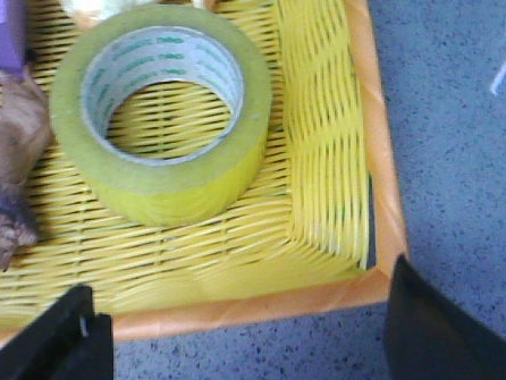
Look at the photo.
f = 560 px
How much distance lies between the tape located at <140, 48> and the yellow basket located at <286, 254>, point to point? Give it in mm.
138 mm

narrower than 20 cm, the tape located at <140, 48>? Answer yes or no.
Yes

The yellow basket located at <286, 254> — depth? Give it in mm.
285 mm

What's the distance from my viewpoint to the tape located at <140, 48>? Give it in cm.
30.9 cm

